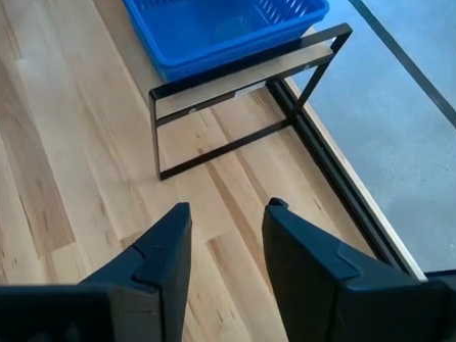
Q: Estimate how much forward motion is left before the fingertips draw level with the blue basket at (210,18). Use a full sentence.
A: The remaining forward travel before the fingers are even with the blue basket at (210,18) is 0.26 m.
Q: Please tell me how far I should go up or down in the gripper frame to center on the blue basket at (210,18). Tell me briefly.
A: You'd move 0.07 m up.
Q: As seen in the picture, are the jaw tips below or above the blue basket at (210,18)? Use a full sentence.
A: In the picture, the jaw tips are below the blue basket at (210,18).
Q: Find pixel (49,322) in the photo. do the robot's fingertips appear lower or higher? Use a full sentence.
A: In the photo, the robot's fingertips appear higher than pixel (49,322).
